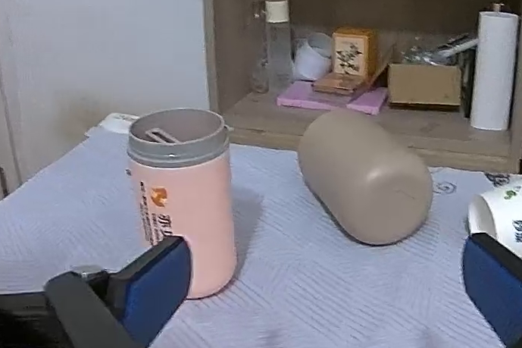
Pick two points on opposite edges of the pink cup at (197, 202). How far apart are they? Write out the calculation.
Actual size ≈ 5.5 cm
Opposite edges: (139, 206), (230, 201)
Size in pixels = √((230 − 139)² + (206 − 201)²) = 91 px
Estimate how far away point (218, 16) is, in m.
0.863
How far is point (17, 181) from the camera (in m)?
1.490
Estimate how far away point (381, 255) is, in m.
0.399
